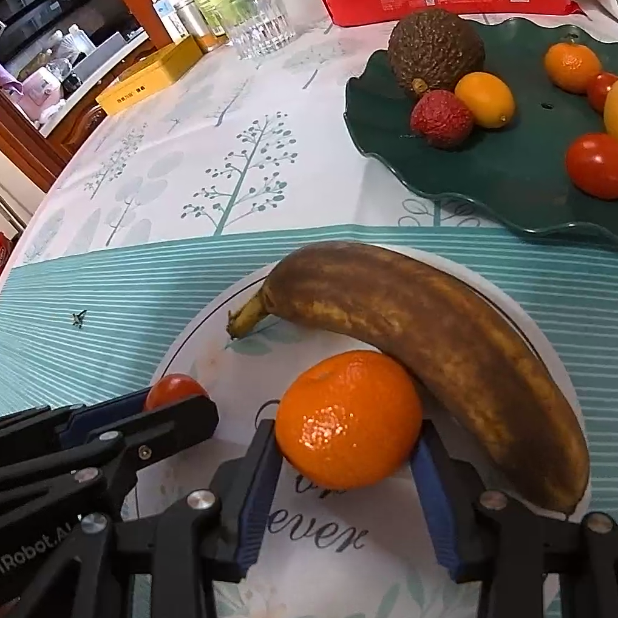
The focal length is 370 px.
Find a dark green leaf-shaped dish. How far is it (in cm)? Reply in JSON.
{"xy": [496, 181], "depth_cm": 15.5}
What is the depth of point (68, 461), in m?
0.079
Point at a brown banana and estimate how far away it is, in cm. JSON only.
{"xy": [436, 357], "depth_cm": 10.8}
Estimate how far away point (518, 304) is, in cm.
13.7
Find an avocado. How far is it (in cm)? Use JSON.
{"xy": [434, 54], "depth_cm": 16.1}
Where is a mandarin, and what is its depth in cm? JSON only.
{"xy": [350, 418], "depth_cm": 9.9}
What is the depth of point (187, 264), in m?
0.206
